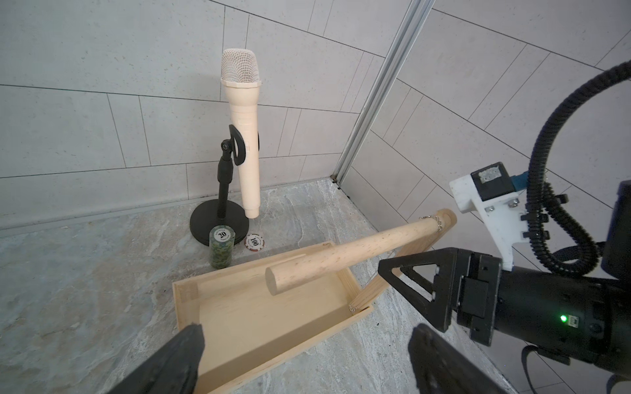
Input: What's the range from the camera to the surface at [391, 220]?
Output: 630 mm
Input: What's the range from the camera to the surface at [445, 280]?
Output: 194 mm
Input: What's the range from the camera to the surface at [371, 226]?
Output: 592 mm
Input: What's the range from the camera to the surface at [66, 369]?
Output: 249 mm
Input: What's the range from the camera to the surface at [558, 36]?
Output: 358 mm
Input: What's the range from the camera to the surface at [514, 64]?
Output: 400 mm
